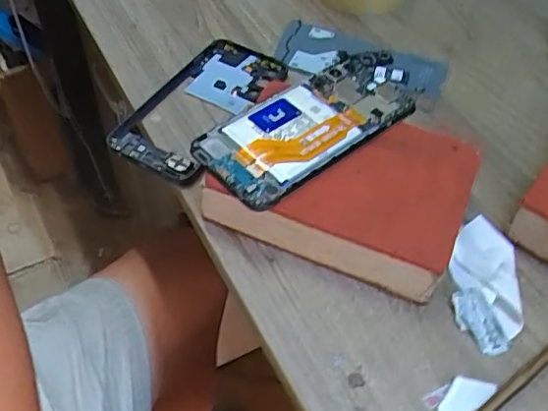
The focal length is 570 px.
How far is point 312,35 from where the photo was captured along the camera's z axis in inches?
20.58

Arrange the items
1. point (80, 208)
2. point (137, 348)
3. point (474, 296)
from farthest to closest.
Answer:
point (80, 208) > point (137, 348) > point (474, 296)

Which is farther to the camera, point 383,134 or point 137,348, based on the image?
point 137,348

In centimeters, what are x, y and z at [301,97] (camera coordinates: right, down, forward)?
(2.0, -7.7, 41.0)

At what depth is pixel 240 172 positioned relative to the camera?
0.365 metres

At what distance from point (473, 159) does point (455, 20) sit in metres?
0.230

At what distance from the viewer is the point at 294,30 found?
20.58 inches

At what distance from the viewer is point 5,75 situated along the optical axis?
45.06 inches

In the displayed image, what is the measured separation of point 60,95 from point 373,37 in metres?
0.700

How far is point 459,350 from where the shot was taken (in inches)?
13.47

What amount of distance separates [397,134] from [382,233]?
0.085 meters

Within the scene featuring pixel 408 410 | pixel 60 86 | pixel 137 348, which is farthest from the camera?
pixel 60 86

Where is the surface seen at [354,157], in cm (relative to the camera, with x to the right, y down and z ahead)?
(5.3, -3.2, 38.3)

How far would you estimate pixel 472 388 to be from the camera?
0.327 metres

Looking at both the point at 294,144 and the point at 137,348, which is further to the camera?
the point at 137,348

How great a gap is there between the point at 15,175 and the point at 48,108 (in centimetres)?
34.1

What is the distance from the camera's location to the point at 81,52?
0.918m

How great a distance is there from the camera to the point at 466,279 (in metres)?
0.367

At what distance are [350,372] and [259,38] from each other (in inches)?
12.69

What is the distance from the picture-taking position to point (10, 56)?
1.151 metres

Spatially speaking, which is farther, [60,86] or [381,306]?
[60,86]

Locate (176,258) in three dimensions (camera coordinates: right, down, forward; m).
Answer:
(-0.116, 0.062, 0.680)

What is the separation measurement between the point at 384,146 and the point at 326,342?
0.455 ft
